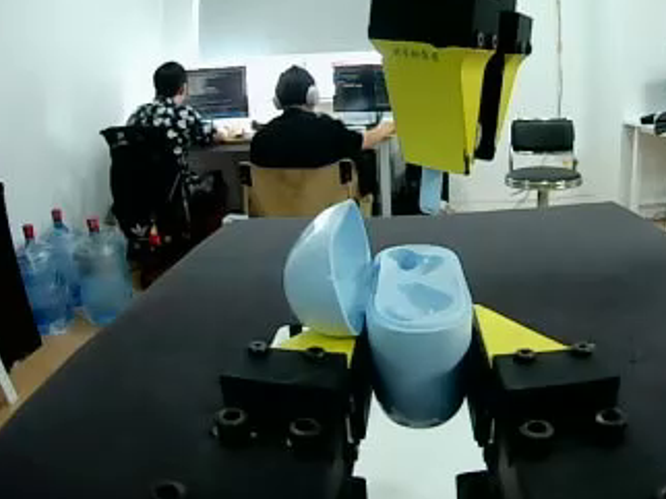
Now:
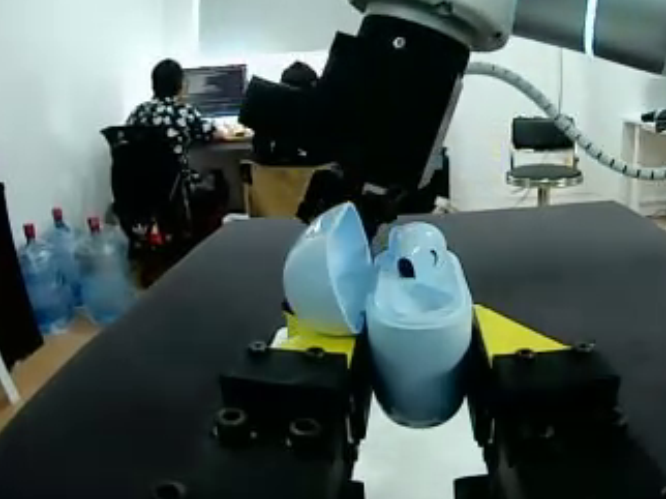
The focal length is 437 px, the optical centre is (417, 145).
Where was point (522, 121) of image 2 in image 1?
[521, 123]
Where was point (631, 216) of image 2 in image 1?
[631, 217]
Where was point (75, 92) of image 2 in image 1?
[75, 92]
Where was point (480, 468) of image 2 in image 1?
[482, 466]
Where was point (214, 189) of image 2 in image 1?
[212, 190]
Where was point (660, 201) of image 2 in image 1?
[659, 203]
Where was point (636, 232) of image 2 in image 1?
[635, 234]
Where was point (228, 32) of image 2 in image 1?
[227, 34]
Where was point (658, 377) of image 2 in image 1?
[658, 377]
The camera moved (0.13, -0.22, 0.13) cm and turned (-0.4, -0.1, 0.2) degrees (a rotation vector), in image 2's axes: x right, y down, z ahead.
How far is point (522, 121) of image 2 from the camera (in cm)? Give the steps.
Match in image 1: (521, 123)
Lens distortion: small
With the camera's turn undone = (521, 123) rotated by (0.4, 0.1, -0.2) degrees = (522, 120)
Parallax in y = 120 - 121 = -1 px, too small to triangulate
Depth ~ 212.2 cm
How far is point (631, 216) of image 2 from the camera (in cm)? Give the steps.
Match in image 1: (631, 217)
Lens distortion: too large to triangulate
Depth ~ 63.0 cm
